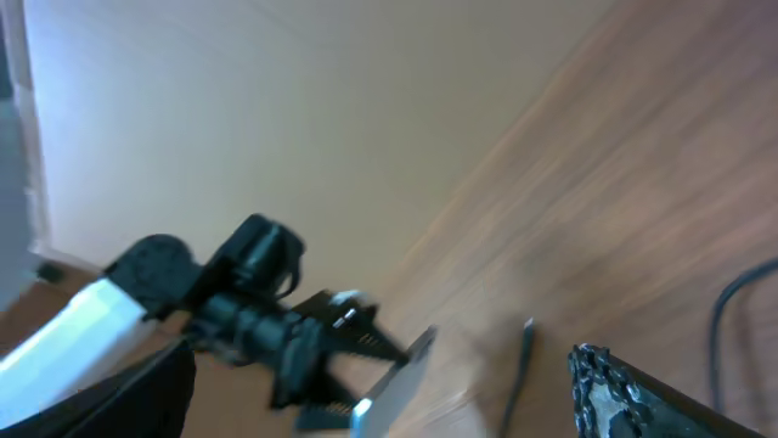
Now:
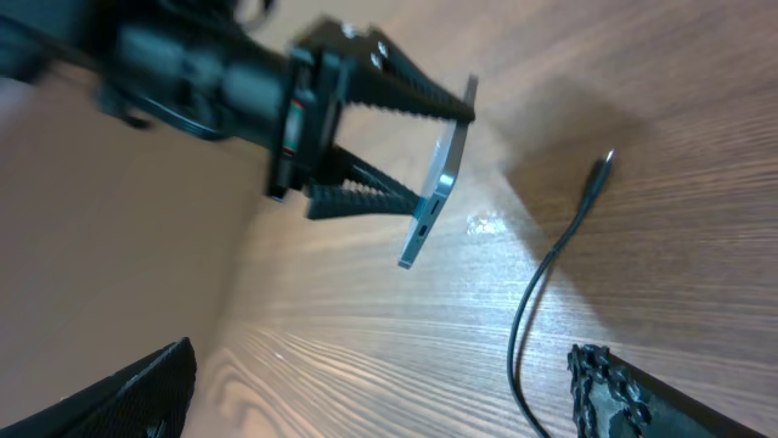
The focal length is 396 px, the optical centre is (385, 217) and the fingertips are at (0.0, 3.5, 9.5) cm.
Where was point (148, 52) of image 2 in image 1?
[219, 309]
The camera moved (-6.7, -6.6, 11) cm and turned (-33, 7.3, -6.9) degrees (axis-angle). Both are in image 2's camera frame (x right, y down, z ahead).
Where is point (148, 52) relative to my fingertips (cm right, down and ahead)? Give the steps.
Same point in image 1: (219, 309)
Lens distortion: small, but the parallax is too slight for a reliable depth
Depth by eye ≈ 20.4 cm
Right of the camera = (x - centre x) * depth / focal length = (148 - 385) * 20.4 / 396 = -12.2 cm
Down from the camera = (y - centre y) * depth / focal length = (52 - 217) * 20.4 / 396 = -8.5 cm
Offset = (right, down, depth) - fingertips = (-12.2, -8.5, 20.4) - (0.0, 3.5, 9.5) = (-12.2, -12.0, 10.9) cm
Would the fingertips close on that exact spot? no
